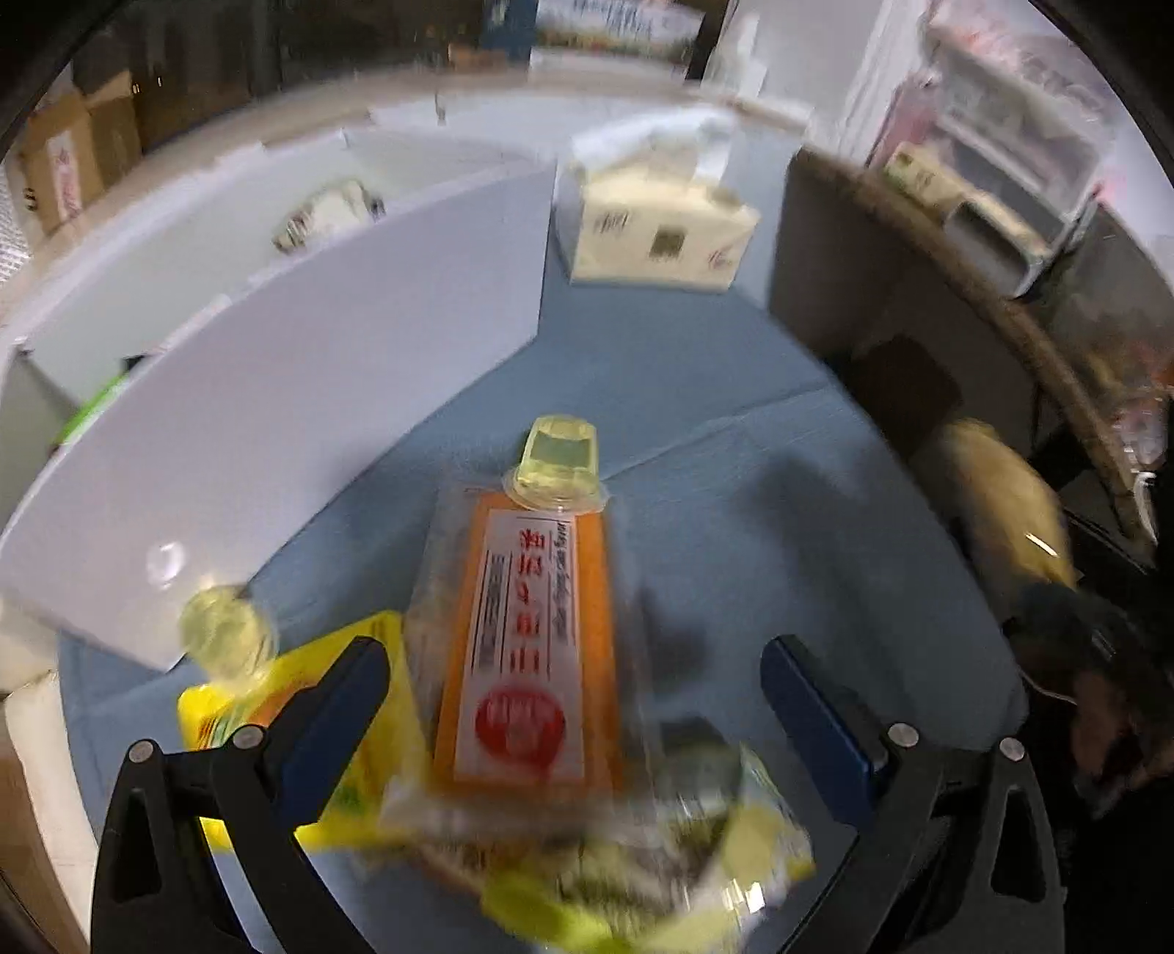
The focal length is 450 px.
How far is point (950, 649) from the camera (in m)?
0.198
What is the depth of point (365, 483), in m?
0.203
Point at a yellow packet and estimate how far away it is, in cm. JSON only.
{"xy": [394, 746], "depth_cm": 12.0}
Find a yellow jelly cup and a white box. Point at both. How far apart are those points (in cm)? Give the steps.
Yellow jelly cup: pixel (560, 461), depth ≈ 18.3 cm
White box: pixel (279, 410), depth ≈ 13.7 cm
Difference across the image ≈ 10.4 cm
Depth difference = 18.3 − 13.7 = 4.6 cm
Distance = √(difference across the image² + depth difference²) = √(10.4² + 4.6²) = 11.4 cm
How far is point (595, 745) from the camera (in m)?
0.117
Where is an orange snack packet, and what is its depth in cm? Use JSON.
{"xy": [529, 646], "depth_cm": 13.7}
